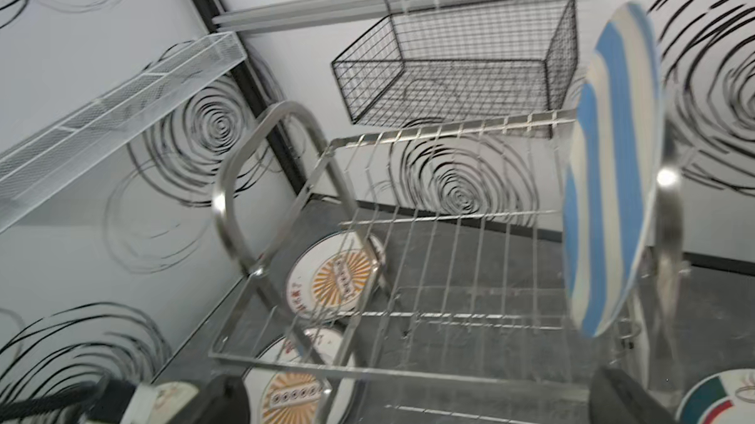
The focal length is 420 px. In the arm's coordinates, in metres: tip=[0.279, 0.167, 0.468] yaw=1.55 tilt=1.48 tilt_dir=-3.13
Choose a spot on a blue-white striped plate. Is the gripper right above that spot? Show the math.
Blue-white striped plate: at (620, 108)
Going straight down, the gripper lands: below the picture
Offset right in the picture ~ 0.115 m
Offset up in the picture ~ 0.177 m
Picture right, in the arm's axes = (cos(yaw), sin(yaw)) = (cos(1.55), sin(1.55)) = (0.021, 1.000)
Picture up, in the arm's axes = (-sin(yaw), cos(yaw)) = (-1.000, 0.021)
Move = offset right * picture right + offset up * picture up = 0.115 * (0.021, 1.000) + 0.177 * (-1.000, 0.021) = (-0.175, 0.119) m
New position = tip + move = (0.279, 0.167) + (-0.175, 0.119) = (0.104, 0.286) m
Distance to move = sqrt((-0.175)**2 + 0.119**2) = 0.212 m
Lined up (within 0.02 m)? 0.212 >= 0.02, so no
